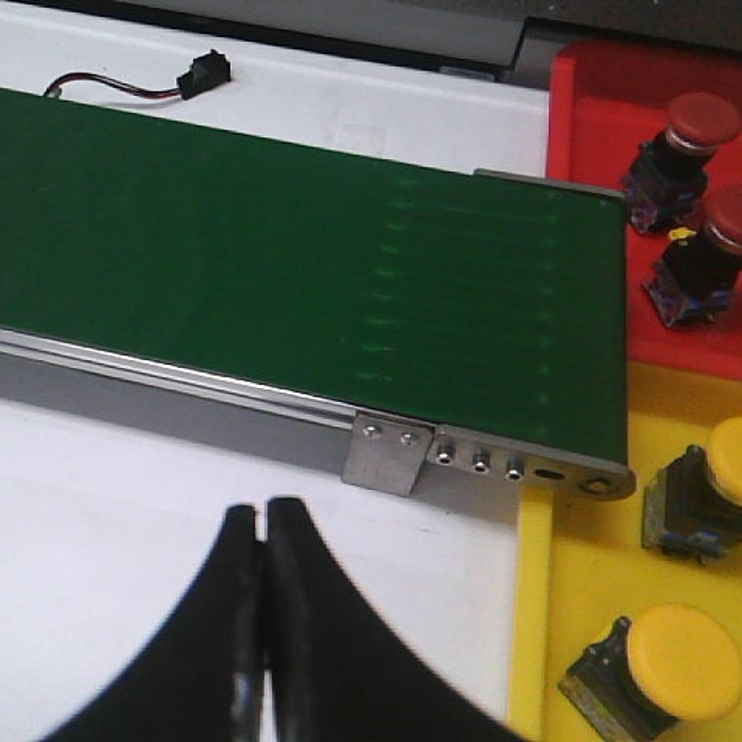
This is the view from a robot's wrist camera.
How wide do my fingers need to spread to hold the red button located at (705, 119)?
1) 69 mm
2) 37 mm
2) 37 mm

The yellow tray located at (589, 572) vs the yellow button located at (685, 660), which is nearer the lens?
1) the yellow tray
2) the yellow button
2) the yellow button

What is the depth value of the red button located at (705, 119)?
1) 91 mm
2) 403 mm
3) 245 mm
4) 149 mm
2) 403 mm

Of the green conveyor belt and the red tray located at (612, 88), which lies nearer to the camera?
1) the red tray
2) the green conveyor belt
2) the green conveyor belt

